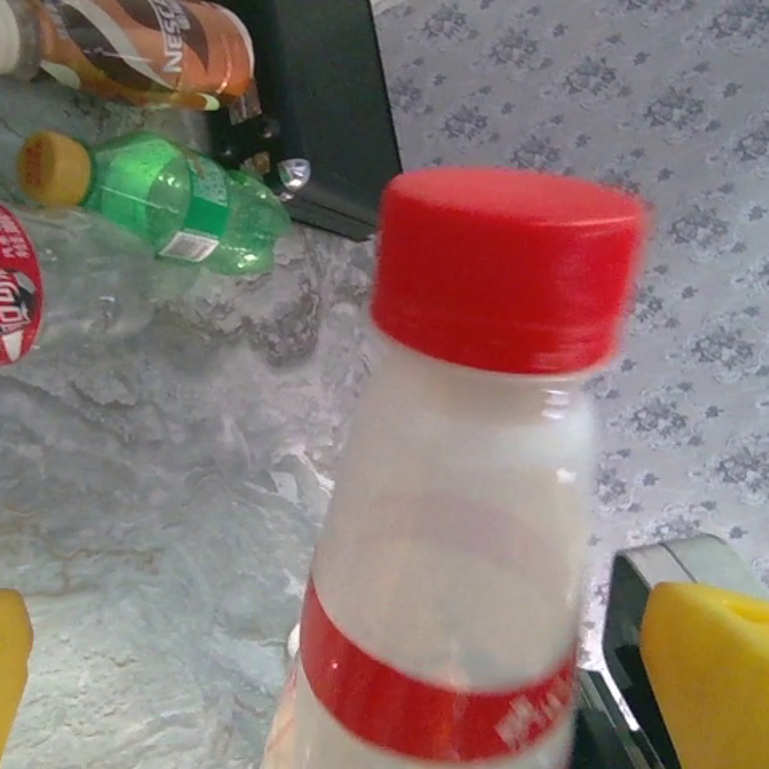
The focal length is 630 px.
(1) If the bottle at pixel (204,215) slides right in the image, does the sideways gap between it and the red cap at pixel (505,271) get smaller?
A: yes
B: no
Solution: A
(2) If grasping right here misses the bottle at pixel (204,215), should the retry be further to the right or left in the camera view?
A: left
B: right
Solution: A
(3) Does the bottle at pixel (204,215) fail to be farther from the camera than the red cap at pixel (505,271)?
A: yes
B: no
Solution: B
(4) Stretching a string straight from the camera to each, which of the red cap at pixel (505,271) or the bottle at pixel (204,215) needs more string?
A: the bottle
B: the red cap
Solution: A
